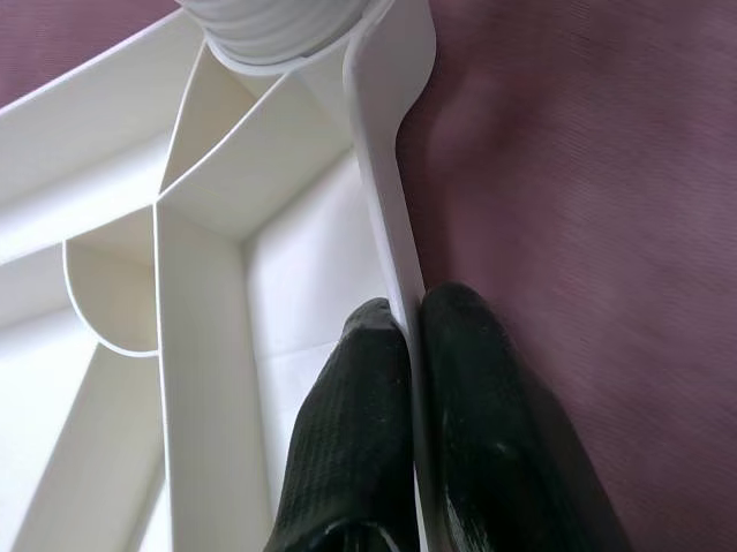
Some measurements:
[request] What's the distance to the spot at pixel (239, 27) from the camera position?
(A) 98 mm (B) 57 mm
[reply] A
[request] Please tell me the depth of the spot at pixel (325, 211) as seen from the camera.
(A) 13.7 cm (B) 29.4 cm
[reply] A
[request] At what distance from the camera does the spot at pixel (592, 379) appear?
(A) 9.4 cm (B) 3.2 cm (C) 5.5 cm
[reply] A
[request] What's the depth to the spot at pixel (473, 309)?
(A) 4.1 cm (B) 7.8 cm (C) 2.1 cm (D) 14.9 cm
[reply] B
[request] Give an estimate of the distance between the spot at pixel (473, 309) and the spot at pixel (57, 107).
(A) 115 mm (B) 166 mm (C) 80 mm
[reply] B
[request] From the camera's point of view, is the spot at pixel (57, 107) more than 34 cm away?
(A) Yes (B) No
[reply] B
